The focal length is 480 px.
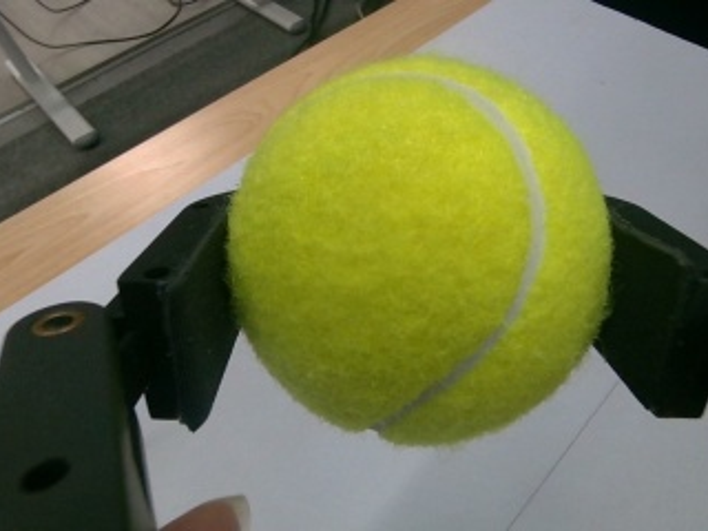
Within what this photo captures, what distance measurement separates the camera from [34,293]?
32.2cm

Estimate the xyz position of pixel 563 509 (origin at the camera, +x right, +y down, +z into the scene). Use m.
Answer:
(0.104, 0.121, 0.232)

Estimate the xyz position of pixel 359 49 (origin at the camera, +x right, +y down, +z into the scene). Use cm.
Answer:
(0.6, -22.6, 50.3)

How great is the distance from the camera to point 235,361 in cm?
28.5

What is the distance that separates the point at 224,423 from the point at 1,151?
162.0 centimetres

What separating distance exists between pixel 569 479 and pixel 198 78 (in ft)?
5.651

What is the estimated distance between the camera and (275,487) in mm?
244

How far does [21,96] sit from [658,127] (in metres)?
1.888

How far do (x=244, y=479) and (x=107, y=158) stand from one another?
143.5 cm

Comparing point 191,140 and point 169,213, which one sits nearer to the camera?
point 169,213

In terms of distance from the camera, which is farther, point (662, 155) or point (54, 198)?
point (54, 198)

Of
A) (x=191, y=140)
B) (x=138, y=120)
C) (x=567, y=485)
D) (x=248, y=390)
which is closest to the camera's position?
(x=567, y=485)

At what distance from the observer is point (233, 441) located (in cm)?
25.8

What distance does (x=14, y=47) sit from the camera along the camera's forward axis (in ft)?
5.205

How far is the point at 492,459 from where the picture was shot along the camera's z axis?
247mm

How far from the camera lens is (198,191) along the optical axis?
14.39 inches

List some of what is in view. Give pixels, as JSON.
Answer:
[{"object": "tennis ball", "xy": [421, 242]}]

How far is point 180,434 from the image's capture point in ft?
0.858
